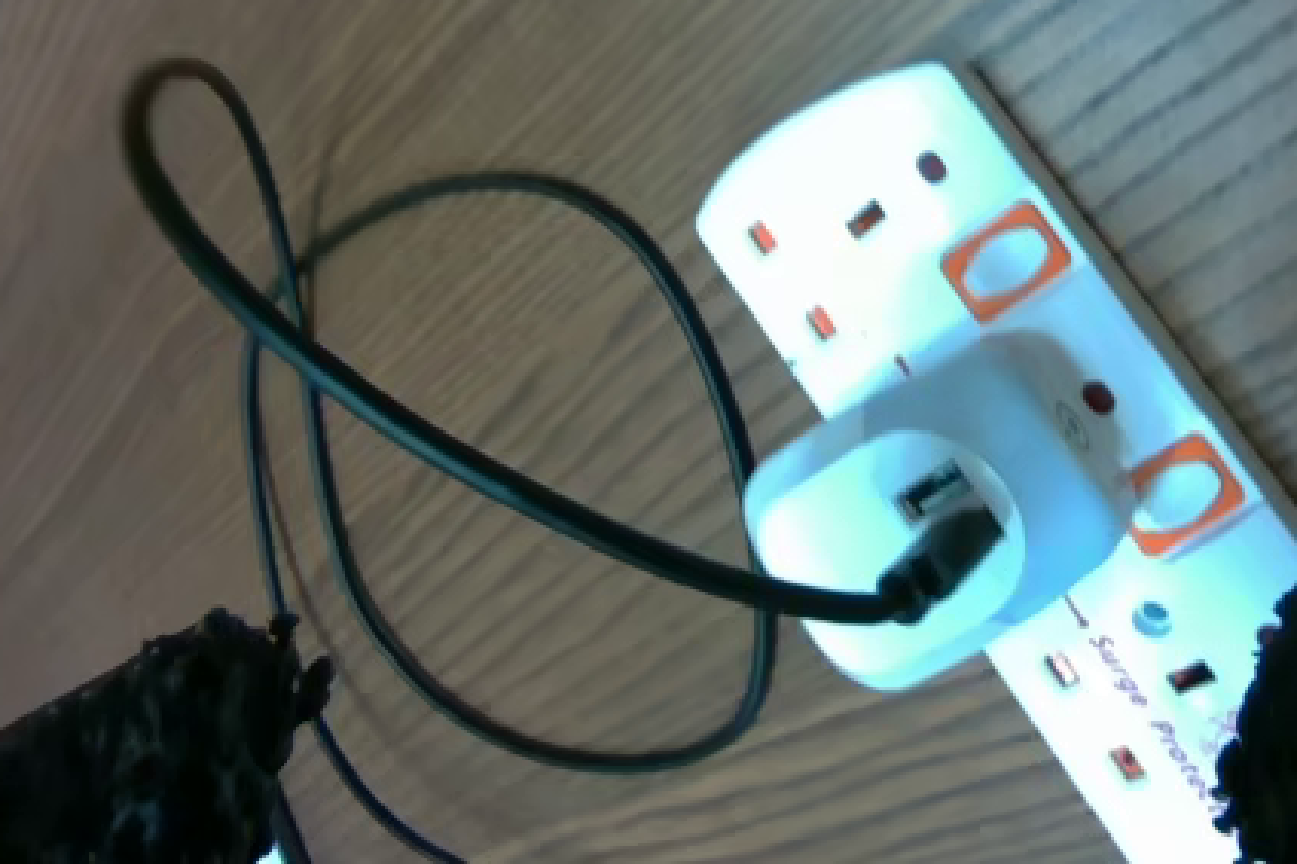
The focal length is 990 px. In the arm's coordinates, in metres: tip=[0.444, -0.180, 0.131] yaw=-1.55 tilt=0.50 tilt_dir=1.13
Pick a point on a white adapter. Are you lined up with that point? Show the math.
White adapter: at (971, 438)
Spot straight below the gripper: (988, 430)
Offset right in the image ≈ -0.003 m
Offset up in the image ≈ -0.002 m
Image right, in the arm's axes = (cos(yaw), sin(yaw)) = (cos(-1.55), sin(-1.55)) = (0.021, -1.000)
Image up, in the arm's axes = (-sin(yaw), cos(yaw)) = (1.000, 0.021)
Move = offset right × image right + offset up × image up = -0.003 × (0.021, -1.000) + (-0.002) × (1.000, 0.021) = (-0.002, 0.003) m
New position = tip + move = (0.444, -0.180) + (-0.002, 0.003) = (0.442, -0.177) m
Length of the move = √((-0.002)² + 0.003²) = 0.004 m
Lined up (within 0.02 m)? 0.004 < 0.02, so yes
